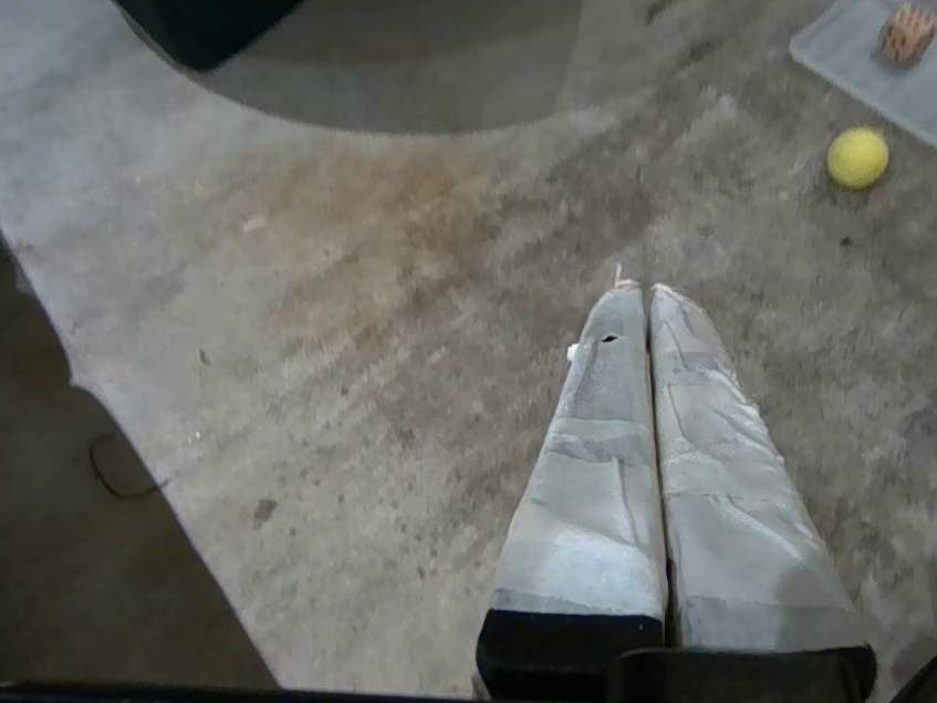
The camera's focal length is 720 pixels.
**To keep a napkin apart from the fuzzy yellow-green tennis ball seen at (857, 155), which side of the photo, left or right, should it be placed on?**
left

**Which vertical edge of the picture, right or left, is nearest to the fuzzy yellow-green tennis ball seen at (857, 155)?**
right

